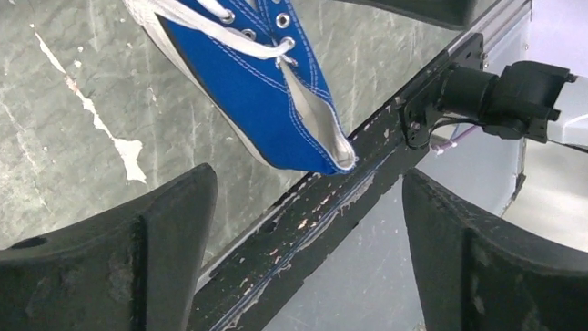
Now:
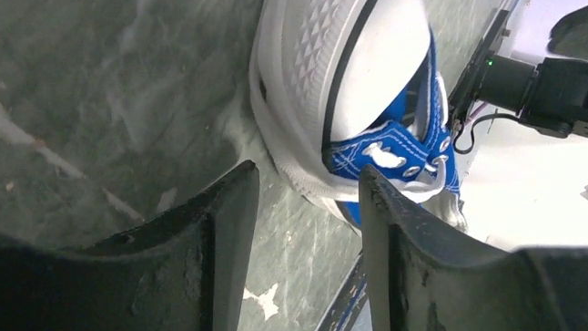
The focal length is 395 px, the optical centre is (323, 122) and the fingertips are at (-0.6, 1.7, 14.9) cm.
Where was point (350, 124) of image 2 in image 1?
out of view
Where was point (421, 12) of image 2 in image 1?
out of view
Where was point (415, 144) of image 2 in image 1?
[241, 1]
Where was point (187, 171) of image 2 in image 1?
out of view
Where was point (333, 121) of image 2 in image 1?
out of view
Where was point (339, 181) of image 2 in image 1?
out of view
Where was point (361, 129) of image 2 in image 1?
out of view
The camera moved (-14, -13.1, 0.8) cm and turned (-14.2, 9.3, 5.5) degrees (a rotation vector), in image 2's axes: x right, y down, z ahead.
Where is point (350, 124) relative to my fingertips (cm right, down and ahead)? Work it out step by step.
Match in image 1: out of view, so can't triangulate
Depth: about 14.5 cm
Right of the camera = (x - centre x) * depth / focal length = (350 - 323) * 14.5 / 395 = 1.0 cm
Down from the camera = (y - centre y) * depth / focal length = (124 - 122) * 14.5 / 395 = 0.1 cm
Offset = (right, down, depth) - fingertips = (1.0, 0.1, 14.5) - (-0.6, 1.7, 14.9) = (1.6, -1.6, -0.4) cm
Between the fingers? maybe
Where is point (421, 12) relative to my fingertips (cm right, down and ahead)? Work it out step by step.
Match in image 1: out of view, so can't triangulate
Depth: about 15.0 cm
Right of the camera = (x - centre x) * depth / focal length = (421 - 323) * 15.0 / 395 = 3.7 cm
Down from the camera = (y - centre y) * depth / focal length = (12 - 122) * 15.0 / 395 = -4.2 cm
Offset = (right, down, depth) - fingertips = (3.7, -4.2, 15.0) - (-0.6, 1.7, 14.9) = (4.3, -5.9, 0.1) cm
Between the fingers? no
